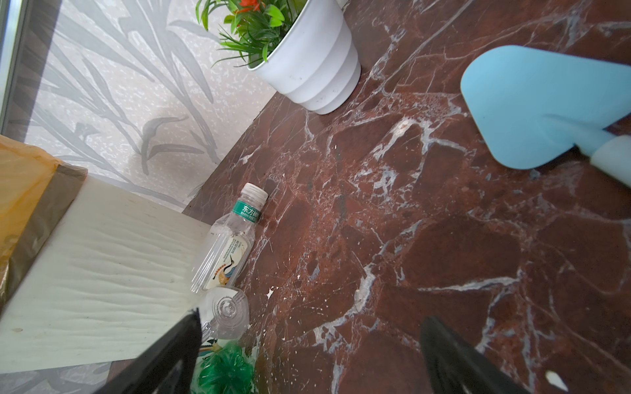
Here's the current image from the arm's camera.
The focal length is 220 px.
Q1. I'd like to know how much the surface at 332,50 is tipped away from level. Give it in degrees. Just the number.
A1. 81

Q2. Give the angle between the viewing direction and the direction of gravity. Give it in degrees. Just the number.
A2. 49

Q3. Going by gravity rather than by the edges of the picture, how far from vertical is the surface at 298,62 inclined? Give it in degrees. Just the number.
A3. 9

